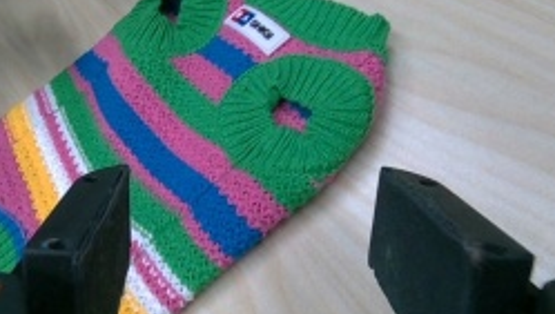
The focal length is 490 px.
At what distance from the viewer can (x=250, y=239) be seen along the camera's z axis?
7.07 inches

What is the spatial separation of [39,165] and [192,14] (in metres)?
0.11

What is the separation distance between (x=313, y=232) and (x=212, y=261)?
0.04 meters

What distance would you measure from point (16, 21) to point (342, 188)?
265mm

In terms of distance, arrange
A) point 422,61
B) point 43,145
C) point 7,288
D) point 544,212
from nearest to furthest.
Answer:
point 7,288
point 544,212
point 422,61
point 43,145

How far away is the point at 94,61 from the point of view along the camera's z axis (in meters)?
0.26

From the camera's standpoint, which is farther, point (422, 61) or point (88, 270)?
point (422, 61)

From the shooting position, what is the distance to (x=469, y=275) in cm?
7.4

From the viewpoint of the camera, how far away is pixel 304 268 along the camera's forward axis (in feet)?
0.58

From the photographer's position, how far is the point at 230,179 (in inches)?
7.57

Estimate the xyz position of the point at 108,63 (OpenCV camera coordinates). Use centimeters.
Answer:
(-9.0, -5.0, 24.7)

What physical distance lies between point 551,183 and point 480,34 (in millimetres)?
71

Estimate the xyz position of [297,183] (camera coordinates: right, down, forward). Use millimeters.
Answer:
(7, 10, 183)

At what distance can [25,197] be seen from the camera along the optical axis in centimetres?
22.1

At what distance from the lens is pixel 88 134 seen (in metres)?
0.23

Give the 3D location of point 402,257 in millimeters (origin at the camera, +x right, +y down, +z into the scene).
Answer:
(23, 19, 94)

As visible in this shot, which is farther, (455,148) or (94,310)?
(455,148)

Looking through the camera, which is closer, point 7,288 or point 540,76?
point 7,288

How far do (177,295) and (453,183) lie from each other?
0.11 meters

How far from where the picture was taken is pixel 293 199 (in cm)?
18.3

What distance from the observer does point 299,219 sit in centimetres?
18.9

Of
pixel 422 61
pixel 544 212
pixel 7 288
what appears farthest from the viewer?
pixel 422 61

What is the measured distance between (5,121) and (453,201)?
0.25m
